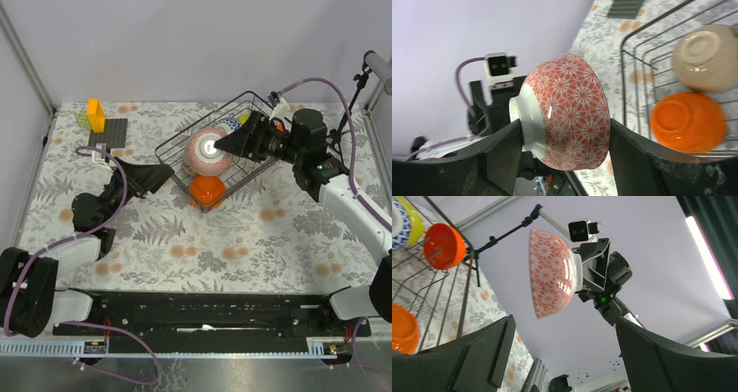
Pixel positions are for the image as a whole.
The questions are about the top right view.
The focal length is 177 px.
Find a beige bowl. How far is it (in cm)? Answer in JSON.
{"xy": [704, 57], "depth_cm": 26.5}
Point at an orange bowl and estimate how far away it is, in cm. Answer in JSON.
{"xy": [688, 122], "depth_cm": 26.8}
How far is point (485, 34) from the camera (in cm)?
64.7
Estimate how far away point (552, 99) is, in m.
0.130
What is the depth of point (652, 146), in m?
0.084
